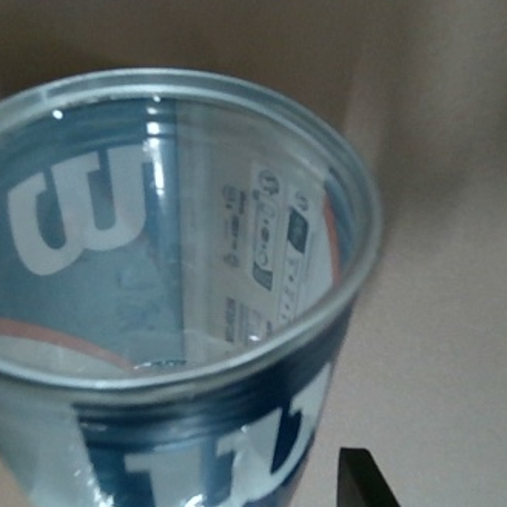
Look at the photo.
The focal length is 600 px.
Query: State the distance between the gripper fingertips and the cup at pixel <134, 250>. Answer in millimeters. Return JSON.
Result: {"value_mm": 66}
